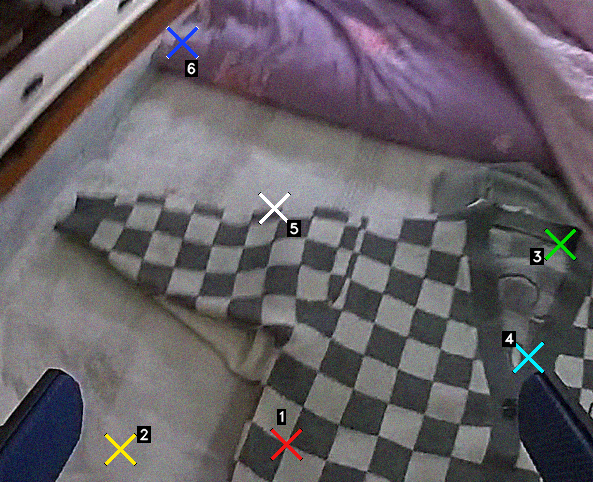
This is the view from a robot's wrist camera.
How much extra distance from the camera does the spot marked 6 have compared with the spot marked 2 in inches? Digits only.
16.8
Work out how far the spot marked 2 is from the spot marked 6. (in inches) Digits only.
30.1
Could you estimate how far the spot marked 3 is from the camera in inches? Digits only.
29.5
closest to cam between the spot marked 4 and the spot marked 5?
spot marked 4
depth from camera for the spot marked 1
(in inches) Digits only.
22.0
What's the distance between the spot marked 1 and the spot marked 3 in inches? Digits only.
19.7
